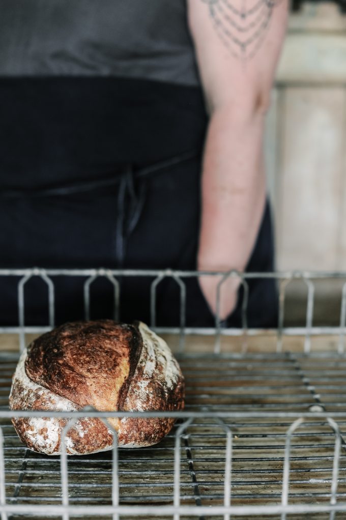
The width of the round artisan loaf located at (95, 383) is 220 mm.
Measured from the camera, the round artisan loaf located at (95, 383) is 1036 mm away.
